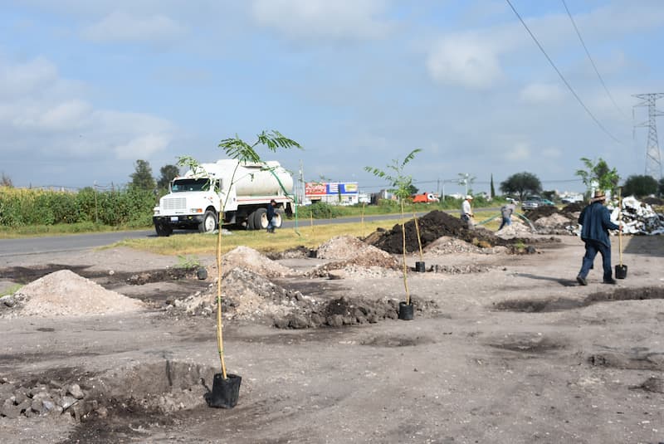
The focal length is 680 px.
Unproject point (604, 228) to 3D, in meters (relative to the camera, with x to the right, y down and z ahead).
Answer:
(5.65, 0.14, 14.06)

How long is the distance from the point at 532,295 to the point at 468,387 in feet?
22.0

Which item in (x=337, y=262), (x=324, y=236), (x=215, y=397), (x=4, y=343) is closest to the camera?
(x=215, y=397)

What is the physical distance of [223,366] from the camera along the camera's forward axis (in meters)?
6.29

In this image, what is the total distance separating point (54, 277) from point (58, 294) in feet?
1.43

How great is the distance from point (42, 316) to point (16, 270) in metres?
7.73

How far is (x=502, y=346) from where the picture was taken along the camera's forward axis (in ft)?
29.1

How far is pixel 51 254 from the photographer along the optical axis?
73.1 ft

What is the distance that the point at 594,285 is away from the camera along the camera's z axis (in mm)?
14195

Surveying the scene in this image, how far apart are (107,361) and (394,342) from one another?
376 cm

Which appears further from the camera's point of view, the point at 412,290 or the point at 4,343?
the point at 412,290

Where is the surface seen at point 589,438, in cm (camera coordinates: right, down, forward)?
(204, 171, 537)

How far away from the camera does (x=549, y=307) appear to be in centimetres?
1205

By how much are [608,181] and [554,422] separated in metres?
14.3

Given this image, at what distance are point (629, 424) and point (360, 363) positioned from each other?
3.09m

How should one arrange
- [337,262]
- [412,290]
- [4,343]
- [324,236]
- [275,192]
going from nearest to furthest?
[4,343]
[412,290]
[337,262]
[324,236]
[275,192]

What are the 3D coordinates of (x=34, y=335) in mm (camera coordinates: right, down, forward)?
(-4069, 1555, 9281)

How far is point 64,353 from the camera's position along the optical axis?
26.9 ft

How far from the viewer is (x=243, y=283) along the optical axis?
1151 cm

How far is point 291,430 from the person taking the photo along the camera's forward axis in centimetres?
574

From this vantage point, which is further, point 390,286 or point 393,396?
point 390,286

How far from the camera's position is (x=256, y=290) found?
11.4 m

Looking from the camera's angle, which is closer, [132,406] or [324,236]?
[132,406]
